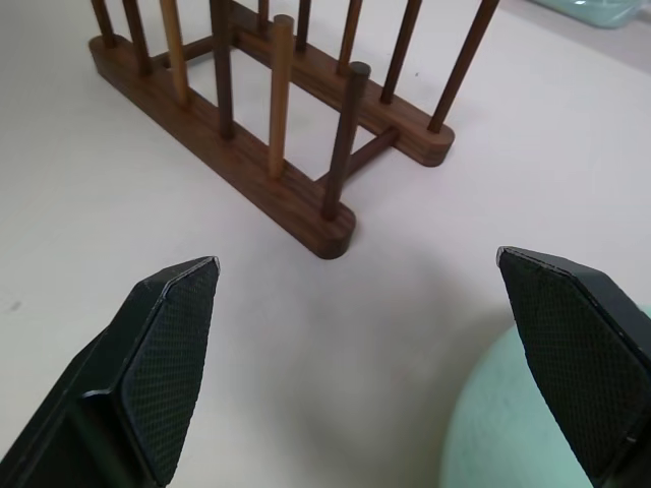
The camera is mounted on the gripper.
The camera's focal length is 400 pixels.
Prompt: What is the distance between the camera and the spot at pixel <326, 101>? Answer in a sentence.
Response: The depth is 27.3cm.

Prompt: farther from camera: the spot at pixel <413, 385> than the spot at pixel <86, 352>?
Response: Yes.

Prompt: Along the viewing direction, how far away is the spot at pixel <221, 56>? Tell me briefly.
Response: 17.9cm from the camera.

